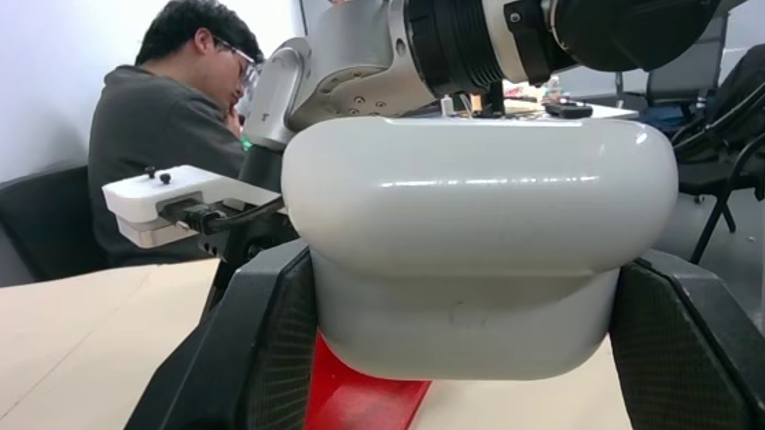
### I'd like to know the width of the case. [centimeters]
4.8cm

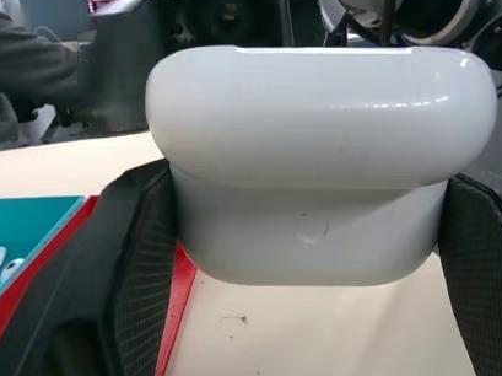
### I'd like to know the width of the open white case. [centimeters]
4.7cm

